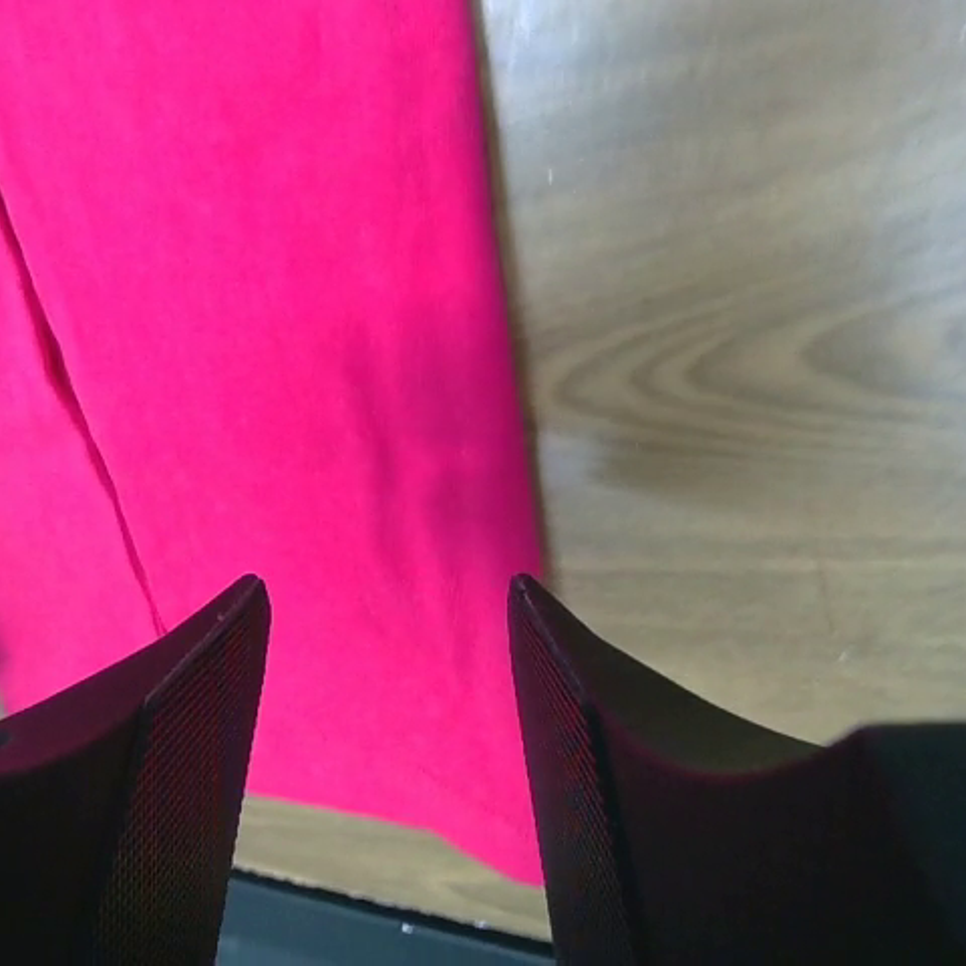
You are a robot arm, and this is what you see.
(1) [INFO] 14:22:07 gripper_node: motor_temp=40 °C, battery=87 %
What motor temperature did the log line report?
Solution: 40 °C
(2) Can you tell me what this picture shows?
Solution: A close-up from above of bright pink fabric lying on a wood-grained surface, with two dark gripper fingers reaching in from the bottom of the frame.
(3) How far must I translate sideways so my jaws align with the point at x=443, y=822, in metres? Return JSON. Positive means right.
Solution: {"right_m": 0.014}
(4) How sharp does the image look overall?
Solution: Fairly soft and slightly blurry
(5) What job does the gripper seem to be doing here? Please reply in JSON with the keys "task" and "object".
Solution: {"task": "handling cloth, possibly folding or picking it up", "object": "pink fabric"}
